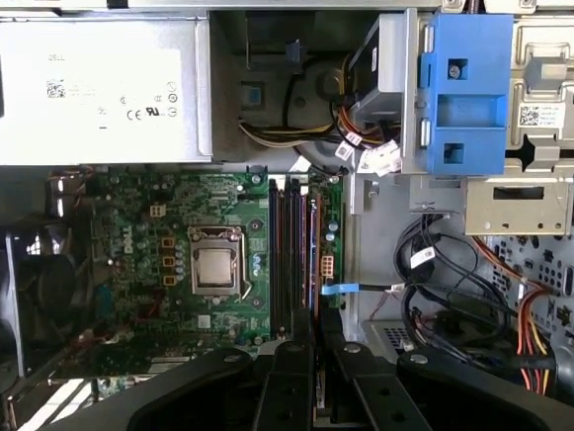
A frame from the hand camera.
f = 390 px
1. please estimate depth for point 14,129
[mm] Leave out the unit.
216
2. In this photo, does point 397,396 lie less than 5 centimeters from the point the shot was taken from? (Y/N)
N
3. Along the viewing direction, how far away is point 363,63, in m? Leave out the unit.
0.257
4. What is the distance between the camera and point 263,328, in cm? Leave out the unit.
38.3
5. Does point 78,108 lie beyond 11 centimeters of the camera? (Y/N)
Y
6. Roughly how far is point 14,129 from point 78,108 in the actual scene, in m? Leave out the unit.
0.039
